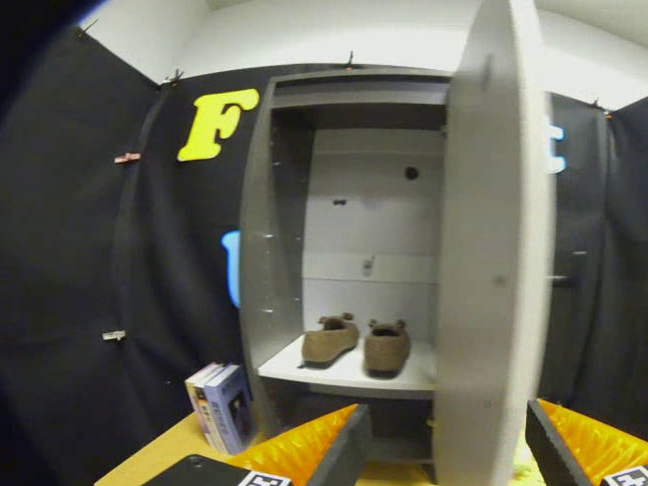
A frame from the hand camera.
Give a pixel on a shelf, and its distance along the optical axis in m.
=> [343, 374], 0.557 m
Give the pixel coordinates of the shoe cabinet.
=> [284, 227]
